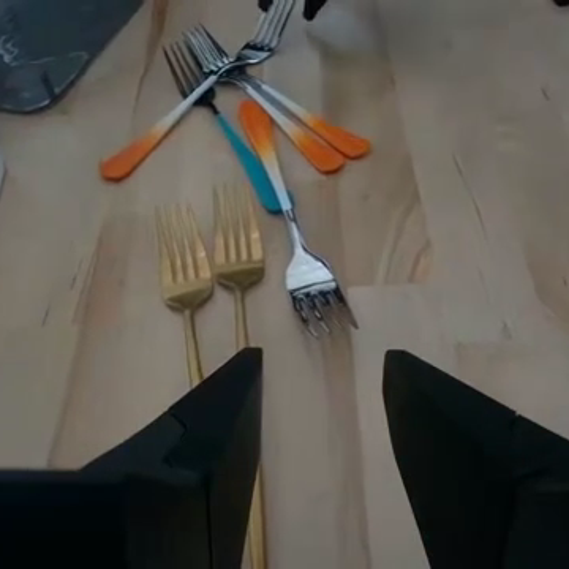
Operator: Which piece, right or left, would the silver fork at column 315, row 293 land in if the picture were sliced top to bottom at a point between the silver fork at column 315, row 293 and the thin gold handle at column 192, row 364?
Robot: right
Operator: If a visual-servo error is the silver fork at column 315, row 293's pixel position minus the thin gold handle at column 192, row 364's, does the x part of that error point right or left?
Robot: right
